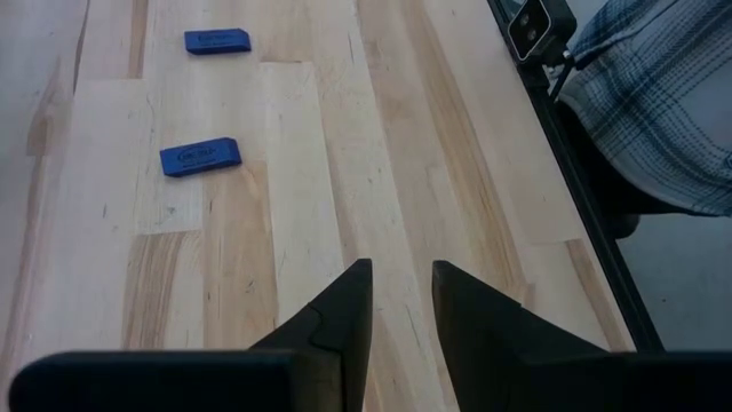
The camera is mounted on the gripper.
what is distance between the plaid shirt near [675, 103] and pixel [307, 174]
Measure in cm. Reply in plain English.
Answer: A straight line from the plaid shirt near [675, 103] to pixel [307, 174] would be 28.6 centimeters long.
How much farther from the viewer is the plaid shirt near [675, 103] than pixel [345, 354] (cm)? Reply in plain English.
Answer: Relative to pixel [345, 354], the plaid shirt near [675, 103] is further back by 22.0 centimeters.
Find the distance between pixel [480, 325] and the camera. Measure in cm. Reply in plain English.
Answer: Pixel [480, 325] sits 7.0 centimeters from the camera.
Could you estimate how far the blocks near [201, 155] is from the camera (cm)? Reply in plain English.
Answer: The estimated depth of the blocks near [201, 155] from the camera is 24.9 centimeters.
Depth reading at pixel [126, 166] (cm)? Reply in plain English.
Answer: The camera depth at pixel [126, 166] is 24.3 centimeters.
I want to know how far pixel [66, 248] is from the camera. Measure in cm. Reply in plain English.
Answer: Pixel [66, 248] is at a depth of 21.7 centimeters.
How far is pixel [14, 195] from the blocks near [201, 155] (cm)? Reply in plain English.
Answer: The direct distance between pixel [14, 195] and the blocks near [201, 155] works out to 11.1 centimeters.
